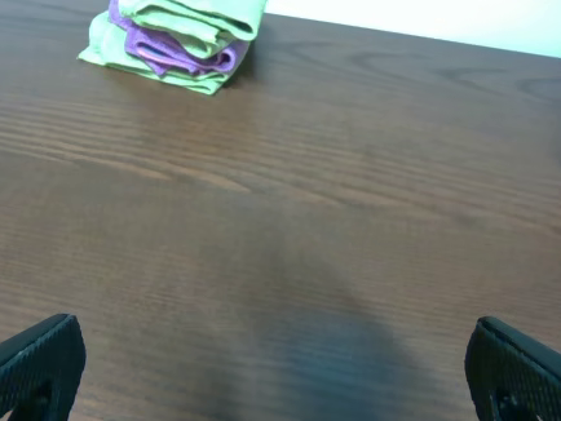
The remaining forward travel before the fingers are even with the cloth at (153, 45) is 33.2 centimetres.
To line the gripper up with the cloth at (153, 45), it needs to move 10.9 centimetres left.
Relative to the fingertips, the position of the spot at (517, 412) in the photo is lower.
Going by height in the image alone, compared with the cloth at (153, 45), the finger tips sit lower.
